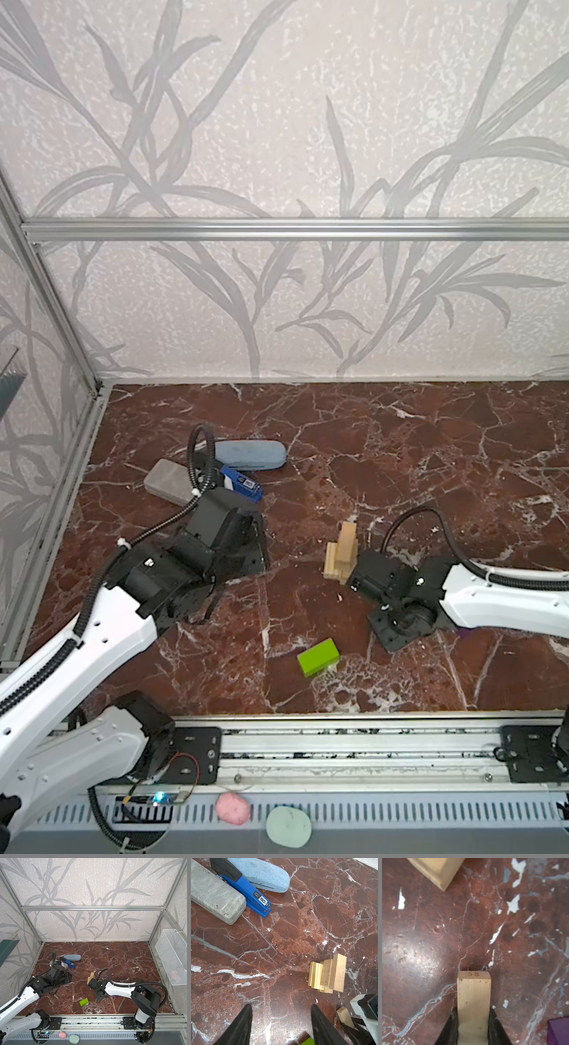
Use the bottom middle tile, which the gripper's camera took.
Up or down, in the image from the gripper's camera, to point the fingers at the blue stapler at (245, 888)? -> Seen from the hand camera, aiming at the blue stapler at (245, 888) calls for a shift up.
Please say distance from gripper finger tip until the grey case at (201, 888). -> The grey case at (201, 888) is located 0.270 m from the end effector's fingertips.
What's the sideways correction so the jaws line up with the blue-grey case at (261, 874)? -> The arm's lateral step to align the jaws with the blue-grey case at (261, 874) is 0.048 m left.
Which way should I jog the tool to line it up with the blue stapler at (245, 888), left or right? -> To line up with the blue stapler at (245, 888), the gripper must shift left.
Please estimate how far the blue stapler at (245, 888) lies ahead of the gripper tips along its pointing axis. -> The remaining forward travel before the fingers are even with the blue stapler at (245, 888) is 0.207 m.
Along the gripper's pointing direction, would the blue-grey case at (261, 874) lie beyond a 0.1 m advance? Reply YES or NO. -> YES
